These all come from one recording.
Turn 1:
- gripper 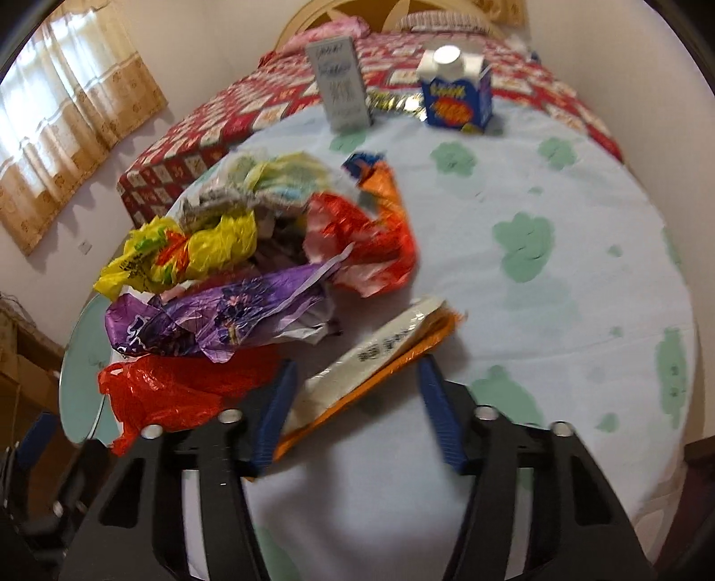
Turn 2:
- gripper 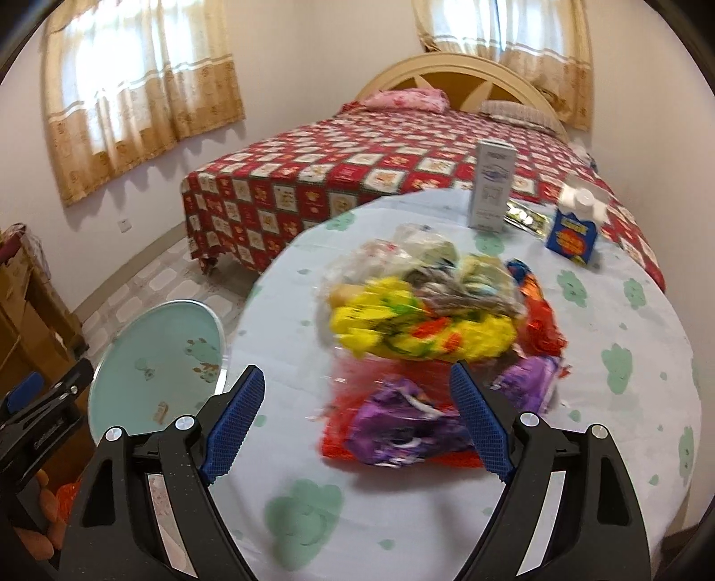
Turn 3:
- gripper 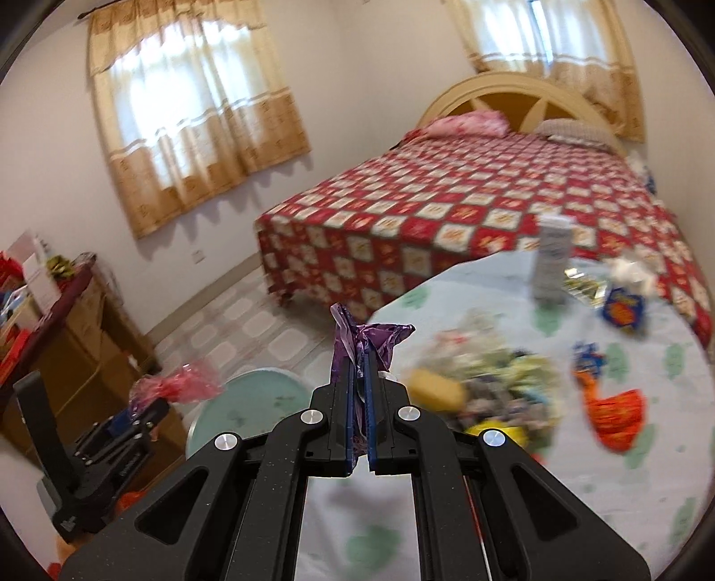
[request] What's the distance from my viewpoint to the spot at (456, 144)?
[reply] 150.6 centimetres or so.
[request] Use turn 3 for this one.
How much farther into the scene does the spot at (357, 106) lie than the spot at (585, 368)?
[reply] Depth difference is 212.0 centimetres.
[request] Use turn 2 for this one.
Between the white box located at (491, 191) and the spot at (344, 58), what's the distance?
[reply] Around 267.5 centimetres.
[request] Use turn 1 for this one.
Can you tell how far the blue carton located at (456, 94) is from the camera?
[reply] The blue carton located at (456, 94) sits about 22.2 centimetres away.
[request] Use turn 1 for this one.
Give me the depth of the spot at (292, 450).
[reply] The spot at (292, 450) sits about 12.6 centimetres away.
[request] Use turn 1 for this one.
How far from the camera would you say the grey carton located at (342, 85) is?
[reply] Depth: 26.0 centimetres.
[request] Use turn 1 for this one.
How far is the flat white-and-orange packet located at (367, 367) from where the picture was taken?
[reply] About 11.6 centimetres.
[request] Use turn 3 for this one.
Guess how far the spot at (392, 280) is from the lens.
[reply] Close to 78.9 centimetres.
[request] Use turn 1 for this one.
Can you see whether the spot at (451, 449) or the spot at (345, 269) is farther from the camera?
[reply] That's the spot at (345, 269).
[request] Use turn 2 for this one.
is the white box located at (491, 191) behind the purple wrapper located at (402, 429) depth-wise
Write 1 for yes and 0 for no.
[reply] 1
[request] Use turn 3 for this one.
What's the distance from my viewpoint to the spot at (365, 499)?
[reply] Roughly 20.6 centimetres from the viewpoint.
